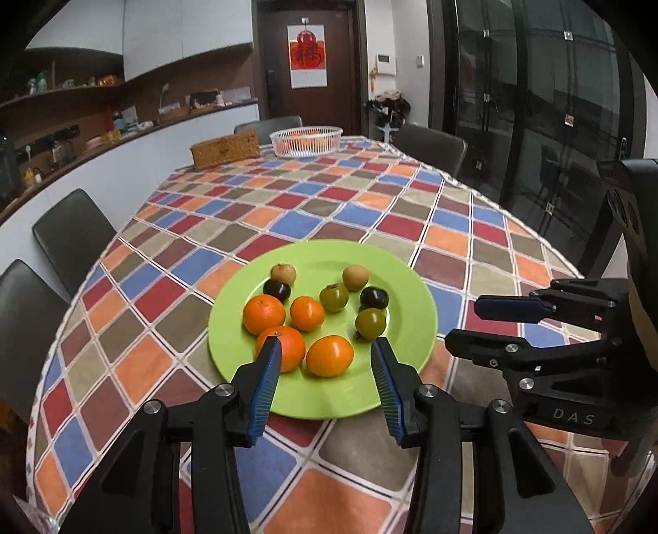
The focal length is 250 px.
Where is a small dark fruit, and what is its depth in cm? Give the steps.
Pixel: (275, 288)
Endpoints: (265, 283), (289, 296)
Size in the image = sqrt((289 - 265)^2 + (296 - 283)^2) = 27 px
Real size ≈ 2.9 cm
Depth = focal length * real size / size in the image = 250 * 2.9 / 27 = 26.9 cm
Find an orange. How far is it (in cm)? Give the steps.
Pixel: (330, 355)
Endpoints: (306, 356), (353, 356)
Size in the image = 353 - 306 = 47 px
Real size ≈ 3.7 cm
Depth = focal length * real size / size in the image = 250 * 3.7 / 47 = 19.7 cm
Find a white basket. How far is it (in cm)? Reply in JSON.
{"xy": [307, 141], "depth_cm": 76.7}
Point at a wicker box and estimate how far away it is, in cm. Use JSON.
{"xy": [227, 149], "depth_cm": 78.3}
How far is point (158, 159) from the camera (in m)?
1.475
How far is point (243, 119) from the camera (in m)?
1.541
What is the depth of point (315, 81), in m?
1.801
